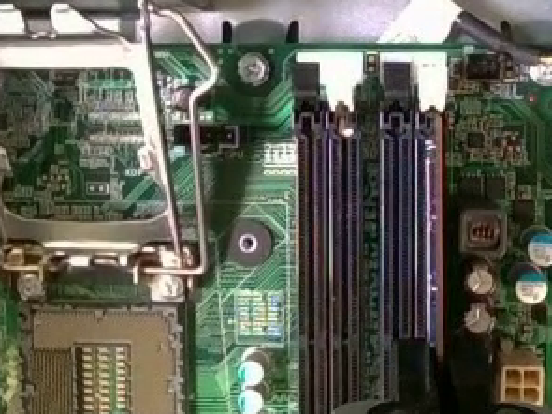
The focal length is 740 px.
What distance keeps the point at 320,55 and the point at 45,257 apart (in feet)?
0.275

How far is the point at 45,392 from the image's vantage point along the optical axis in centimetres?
20.4

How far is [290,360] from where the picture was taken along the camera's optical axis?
0.193 m

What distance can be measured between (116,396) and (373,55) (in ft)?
0.358

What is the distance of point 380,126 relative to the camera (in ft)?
0.569

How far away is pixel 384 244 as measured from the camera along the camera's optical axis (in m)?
0.176

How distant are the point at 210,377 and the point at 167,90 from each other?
0.241 ft

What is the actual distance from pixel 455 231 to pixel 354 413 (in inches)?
2.58

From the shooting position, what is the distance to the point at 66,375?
202 mm

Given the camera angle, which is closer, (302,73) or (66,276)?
(302,73)

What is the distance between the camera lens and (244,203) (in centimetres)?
18.9

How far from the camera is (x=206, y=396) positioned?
0.198 metres

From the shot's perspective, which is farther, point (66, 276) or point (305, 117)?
point (66, 276)

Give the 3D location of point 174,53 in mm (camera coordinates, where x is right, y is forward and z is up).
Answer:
(-24, 181, 37)

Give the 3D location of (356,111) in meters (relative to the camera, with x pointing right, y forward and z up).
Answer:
(0.019, 0.173, 0.022)

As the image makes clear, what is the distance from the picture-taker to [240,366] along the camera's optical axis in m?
0.190

